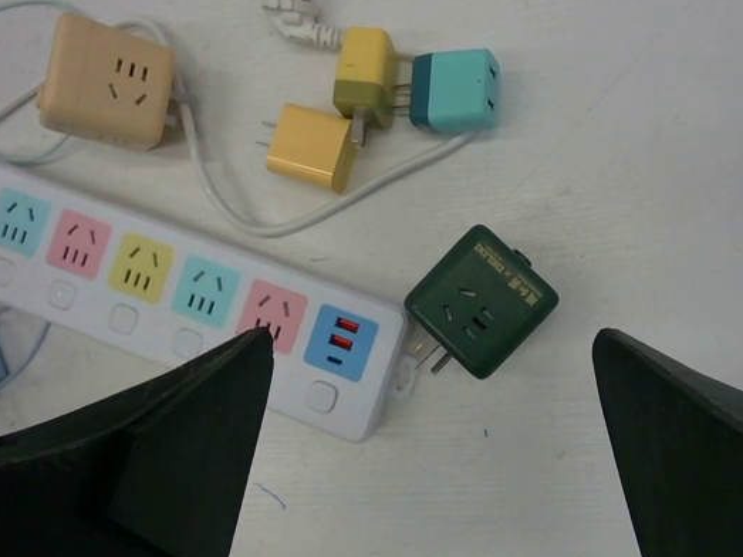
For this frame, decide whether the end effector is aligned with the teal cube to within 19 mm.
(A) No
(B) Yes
(A) No
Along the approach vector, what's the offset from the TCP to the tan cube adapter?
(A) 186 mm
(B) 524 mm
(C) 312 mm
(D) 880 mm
(A) 186 mm
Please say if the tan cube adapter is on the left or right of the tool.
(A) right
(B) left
(B) left
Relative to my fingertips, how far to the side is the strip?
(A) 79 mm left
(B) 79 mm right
(A) 79 mm left
